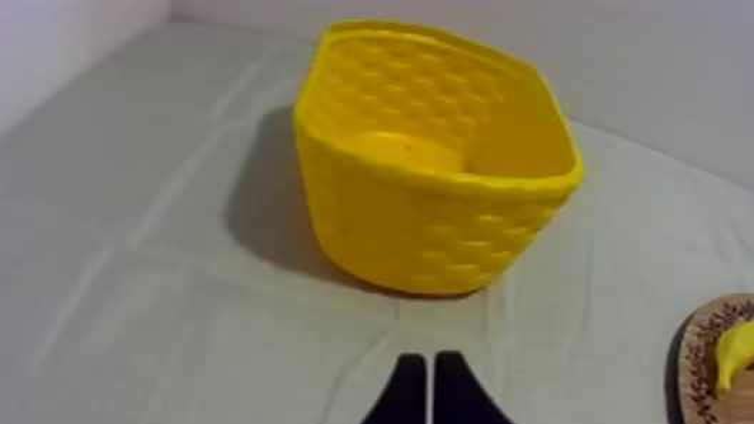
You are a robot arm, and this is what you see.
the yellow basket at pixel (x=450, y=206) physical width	0.171 meters.
